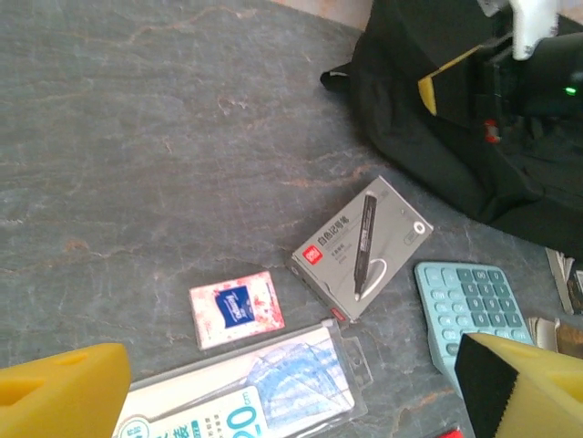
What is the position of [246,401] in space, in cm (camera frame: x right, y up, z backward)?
(-3.5, -15.6, -30.6)

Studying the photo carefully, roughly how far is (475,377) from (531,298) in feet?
1.43

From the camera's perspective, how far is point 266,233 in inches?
14.97

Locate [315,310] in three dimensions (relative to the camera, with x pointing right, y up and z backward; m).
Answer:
(0.029, -0.091, -0.359)

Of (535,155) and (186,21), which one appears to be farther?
(186,21)

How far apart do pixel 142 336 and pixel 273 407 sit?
0.13 metres

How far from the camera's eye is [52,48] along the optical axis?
1.334ft

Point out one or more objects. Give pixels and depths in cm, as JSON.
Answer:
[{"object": "small card", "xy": [235, 307], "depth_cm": 31.2}]

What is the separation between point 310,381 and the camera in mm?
327

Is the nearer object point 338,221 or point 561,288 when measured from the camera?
point 338,221

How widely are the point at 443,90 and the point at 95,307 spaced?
35.8 centimetres

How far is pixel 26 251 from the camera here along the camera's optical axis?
31.4 centimetres

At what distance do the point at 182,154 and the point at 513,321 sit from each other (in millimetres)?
405

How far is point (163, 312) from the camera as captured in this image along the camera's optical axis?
322mm

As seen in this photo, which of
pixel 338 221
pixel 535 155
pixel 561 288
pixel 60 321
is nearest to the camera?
pixel 60 321

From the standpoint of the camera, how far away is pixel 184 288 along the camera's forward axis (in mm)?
336

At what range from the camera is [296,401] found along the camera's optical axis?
0.32 metres

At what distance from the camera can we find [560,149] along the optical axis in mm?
406
